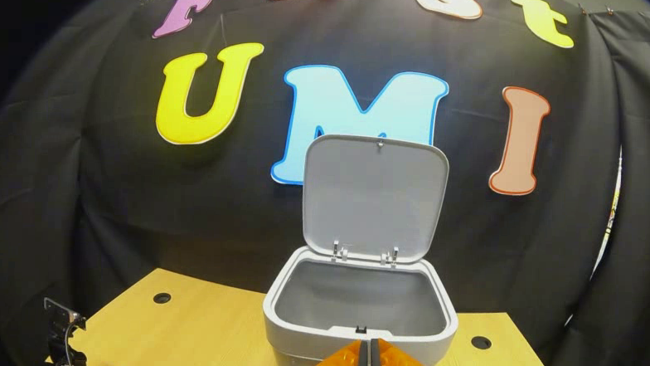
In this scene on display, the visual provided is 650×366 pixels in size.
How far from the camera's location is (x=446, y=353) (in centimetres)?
41.1

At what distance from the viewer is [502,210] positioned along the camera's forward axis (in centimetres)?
52.2

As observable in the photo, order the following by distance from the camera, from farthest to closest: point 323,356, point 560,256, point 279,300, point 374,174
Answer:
1. point 560,256
2. point 374,174
3. point 279,300
4. point 323,356

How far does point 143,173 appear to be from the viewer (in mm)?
641

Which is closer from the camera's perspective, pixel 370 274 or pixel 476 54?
pixel 370 274

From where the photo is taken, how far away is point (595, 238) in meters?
0.391

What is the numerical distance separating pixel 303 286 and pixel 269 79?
1.619 ft

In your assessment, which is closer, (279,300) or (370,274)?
(279,300)

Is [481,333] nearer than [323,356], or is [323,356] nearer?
[323,356]

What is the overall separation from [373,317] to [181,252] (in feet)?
1.897

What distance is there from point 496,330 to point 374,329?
1.252ft

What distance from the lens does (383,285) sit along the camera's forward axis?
36.8 cm

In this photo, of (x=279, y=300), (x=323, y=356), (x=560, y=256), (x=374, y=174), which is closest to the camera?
(x=323, y=356)

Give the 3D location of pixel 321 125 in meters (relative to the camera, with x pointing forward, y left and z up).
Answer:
(0.541, 0.010, 0.135)

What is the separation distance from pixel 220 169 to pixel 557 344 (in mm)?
1082

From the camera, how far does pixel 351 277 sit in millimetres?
374

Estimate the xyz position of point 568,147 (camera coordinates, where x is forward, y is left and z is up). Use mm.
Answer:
(457, -595, 144)

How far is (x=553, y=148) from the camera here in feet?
1.546

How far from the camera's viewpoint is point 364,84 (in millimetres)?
529

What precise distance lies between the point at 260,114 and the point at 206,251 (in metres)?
0.419

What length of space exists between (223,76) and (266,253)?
19.80 inches

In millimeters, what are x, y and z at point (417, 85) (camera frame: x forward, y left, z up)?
(509, -184, 245)

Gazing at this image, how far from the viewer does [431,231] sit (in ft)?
1.128
